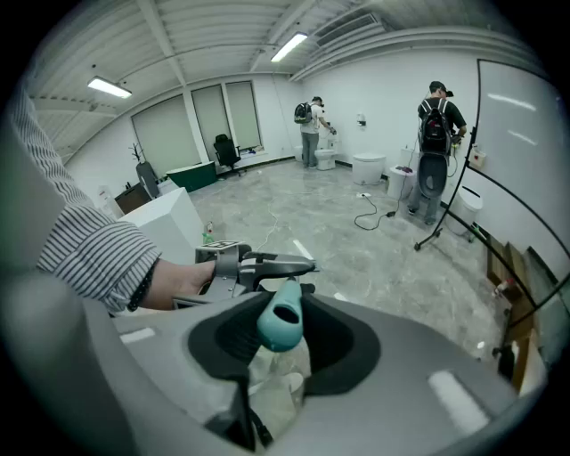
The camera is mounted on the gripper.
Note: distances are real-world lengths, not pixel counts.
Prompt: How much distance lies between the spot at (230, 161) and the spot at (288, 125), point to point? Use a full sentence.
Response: distance from the spot at (230, 161) to the spot at (288, 125) is roughly 2.2 meters

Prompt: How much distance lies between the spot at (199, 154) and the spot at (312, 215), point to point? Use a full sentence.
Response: distance from the spot at (199, 154) to the spot at (312, 215) is roughly 3.7 meters

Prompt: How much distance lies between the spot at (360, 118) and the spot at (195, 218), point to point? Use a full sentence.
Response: distance from the spot at (360, 118) to the spot at (195, 218) is roughly 3.5 meters

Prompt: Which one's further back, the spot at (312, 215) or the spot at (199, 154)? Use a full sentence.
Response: In this photo, of the spot at (312, 215) and the spot at (199, 154), the more distant one is the spot at (199, 154).

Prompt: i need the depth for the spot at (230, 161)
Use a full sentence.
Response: The distance from the camera to the spot at (230, 161) is 3.3 meters.

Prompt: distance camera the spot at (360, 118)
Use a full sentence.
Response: The spot at (360, 118) lies at roughly 2.2 meters from the camera.

